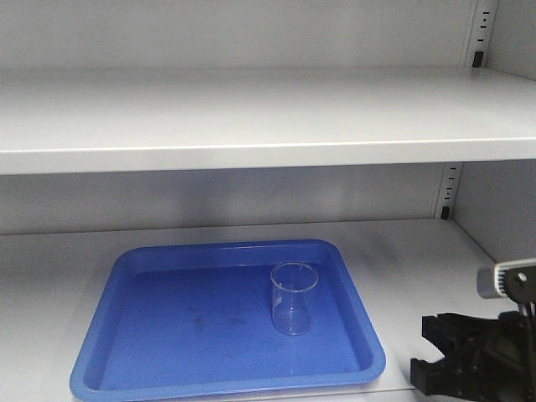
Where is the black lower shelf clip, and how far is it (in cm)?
(445, 209), 78.2 cm
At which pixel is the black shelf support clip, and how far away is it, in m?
(479, 56), 0.660 m
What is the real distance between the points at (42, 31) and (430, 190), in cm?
69.6
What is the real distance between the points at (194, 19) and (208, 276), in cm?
38.4
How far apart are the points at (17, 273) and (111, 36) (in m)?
0.384
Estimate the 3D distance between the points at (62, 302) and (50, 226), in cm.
22.0
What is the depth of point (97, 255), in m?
0.674
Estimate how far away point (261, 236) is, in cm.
72.5
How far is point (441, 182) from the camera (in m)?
0.762
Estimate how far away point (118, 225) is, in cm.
74.7
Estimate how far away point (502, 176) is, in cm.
63.1
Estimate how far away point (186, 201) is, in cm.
74.0
